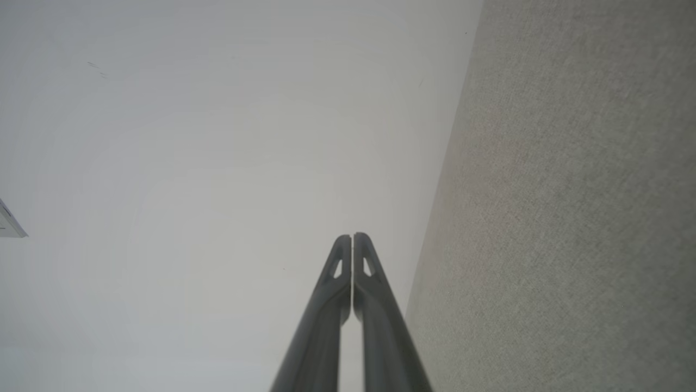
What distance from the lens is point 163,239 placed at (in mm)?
594

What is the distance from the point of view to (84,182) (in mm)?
536

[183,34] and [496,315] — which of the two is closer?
[496,315]

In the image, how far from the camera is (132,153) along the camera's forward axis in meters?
0.52

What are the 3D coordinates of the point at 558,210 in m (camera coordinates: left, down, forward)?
(-0.136, 0.011, 0.171)

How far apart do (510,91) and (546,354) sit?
204mm

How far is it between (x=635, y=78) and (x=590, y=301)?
0.12 m

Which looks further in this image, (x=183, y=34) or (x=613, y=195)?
(x=183, y=34)

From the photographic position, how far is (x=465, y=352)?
0.29 m

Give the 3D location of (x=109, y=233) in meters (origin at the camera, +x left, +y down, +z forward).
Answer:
(0.529, 0.088, 0.581)

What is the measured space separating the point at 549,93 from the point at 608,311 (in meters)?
0.14

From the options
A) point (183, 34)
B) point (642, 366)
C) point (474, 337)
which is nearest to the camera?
point (642, 366)

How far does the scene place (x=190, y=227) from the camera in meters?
0.59

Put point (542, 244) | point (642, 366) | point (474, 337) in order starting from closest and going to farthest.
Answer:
point (642, 366) → point (542, 244) → point (474, 337)

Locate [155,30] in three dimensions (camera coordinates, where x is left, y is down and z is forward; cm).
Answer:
(32.9, -27.9, 44.7)

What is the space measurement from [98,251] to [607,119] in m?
0.86

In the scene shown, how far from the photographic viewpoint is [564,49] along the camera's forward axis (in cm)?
17.1

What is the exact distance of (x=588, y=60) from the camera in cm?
15.2

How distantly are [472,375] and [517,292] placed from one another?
12.3 centimetres

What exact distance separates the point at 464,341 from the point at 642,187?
23.5cm

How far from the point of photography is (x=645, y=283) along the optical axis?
0.12 metres

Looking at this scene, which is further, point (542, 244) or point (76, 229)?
point (76, 229)

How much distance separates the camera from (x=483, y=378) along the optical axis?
24.9 cm
